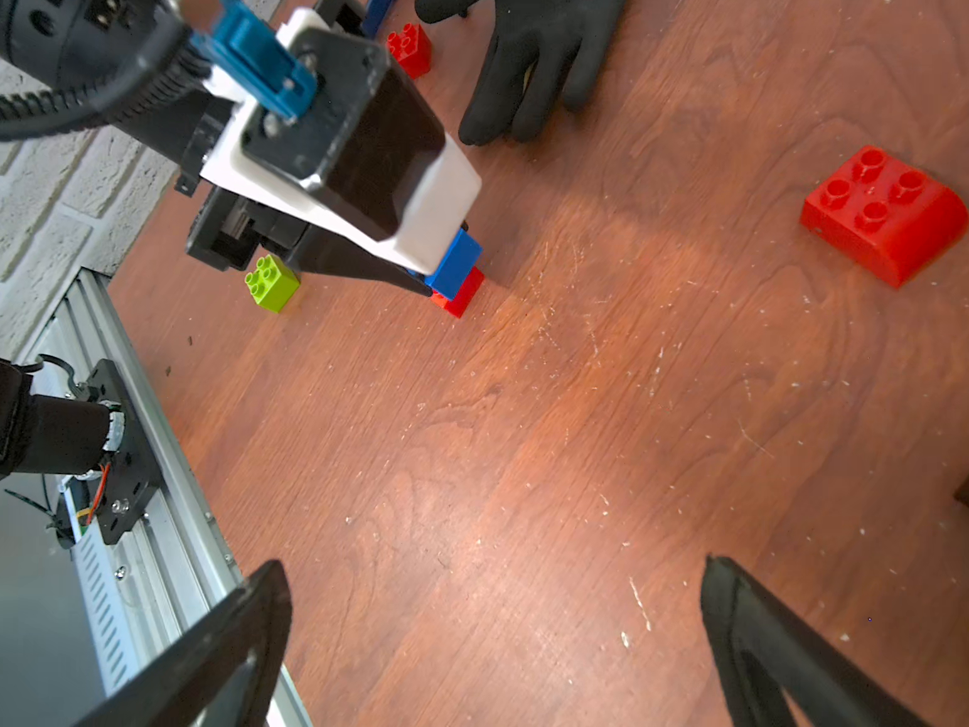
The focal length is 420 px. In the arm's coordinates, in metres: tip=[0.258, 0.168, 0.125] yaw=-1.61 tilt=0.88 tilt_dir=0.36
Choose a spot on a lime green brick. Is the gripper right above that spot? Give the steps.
Lime green brick: pixel (271, 280)
Spot straight below the gripper: (610, 541)
Gap right in the picture ≈ -0.256 m
Gap up in the picture ≈ 0.171 m
Picture right, in the arm's axes = (cos(yaw), sin(yaw)) = (cos(-1.61), sin(-1.61)) = (-0.039, -0.999)
Picture up, in the arm's axes = (-sin(yaw), cos(yaw)) = (0.999, -0.039)
Move = gap right × picture right + gap up × picture up = -0.256 × (-0.039, -0.999) + 0.171 × (0.999, -0.039) = (0.181, 0.249) m
Goal = tip + move = (0.258, 0.168) + (0.181, 0.249) = (0.439, 0.417) m
Distance to move = √(0.181² + 0.249²) = 0.308 m
Lined up (within 0.02 m)? 0.308 ≥ 0.02, so no
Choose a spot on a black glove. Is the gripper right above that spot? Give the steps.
Black glove: pixel (555, 11)
Spot straight below the gripper: (610, 541)
Gap right in the picture ≈ -0.009 m
Gap up in the picture ≈ 0.300 m
Picture right, in the arm's axes = (cos(yaw), sin(yaw)) = (cos(-1.61), sin(-1.61)) = (-0.039, -0.999)
Picture up, in the arm's axes = (-sin(yaw), cos(yaw)) = (0.999, -0.039)
Move = gap right × picture right + gap up × picture up = -0.009 × (-0.039, -0.999) + 0.300 × (0.999, -0.039) = (0.300, -0.003) m
Goal = tip + move = (0.258, 0.168) + (0.300, -0.003) = (0.558, 0.165) m
Distance to move = √(0.300² + (-0.003)²) = 0.300 m
Lined up (within 0.02 m)? 0.300 ≥ 0.02, so no
